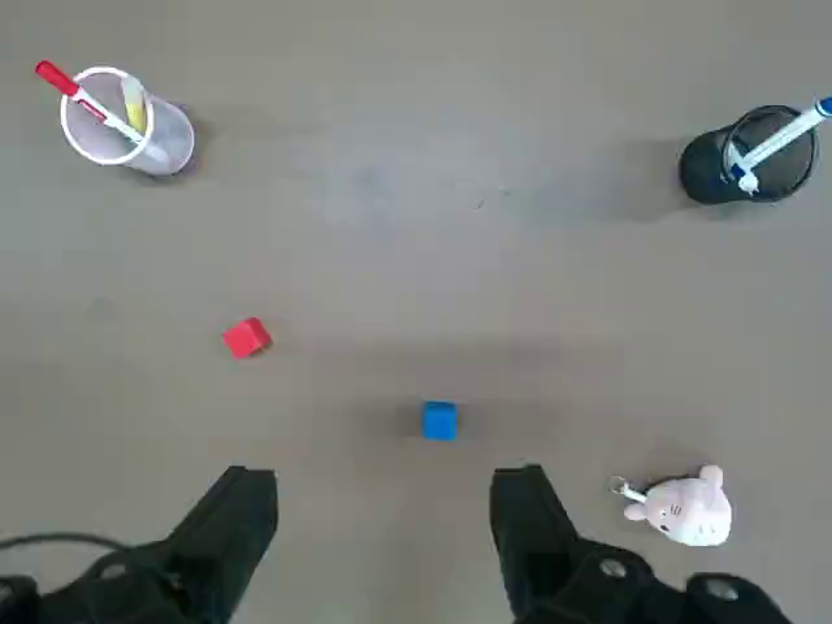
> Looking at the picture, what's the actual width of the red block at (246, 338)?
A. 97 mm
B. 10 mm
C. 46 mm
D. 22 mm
C.
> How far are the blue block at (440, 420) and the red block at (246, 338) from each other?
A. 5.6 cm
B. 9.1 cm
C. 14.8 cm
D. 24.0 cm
D.
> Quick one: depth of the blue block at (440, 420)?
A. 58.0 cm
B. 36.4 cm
A.
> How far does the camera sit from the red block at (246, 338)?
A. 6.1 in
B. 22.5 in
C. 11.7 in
B.
